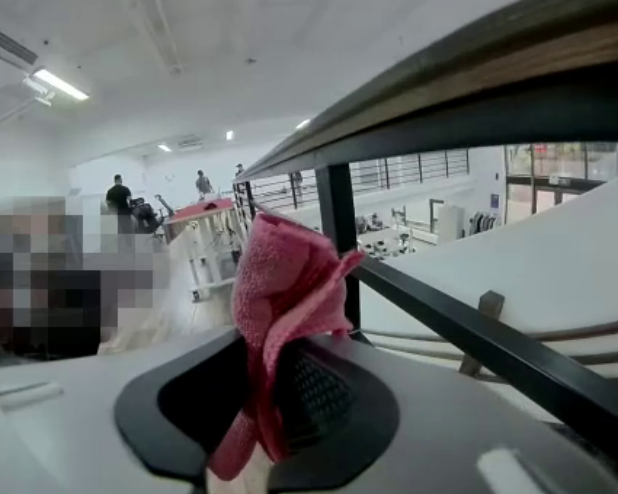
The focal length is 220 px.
### Say whether the surface at (396, 182) sits closer to the lens than the surface at (134, 103) does.
A) No
B) Yes
A)

### Say whether the surface at (114, 127) sits closer to the lens than the surface at (176, 23) does.
A) Yes
B) No
B)

### Say whether the surface at (400, 186) sits closer to the lens than the surface at (213, 321) does.
A) No
B) Yes
A)

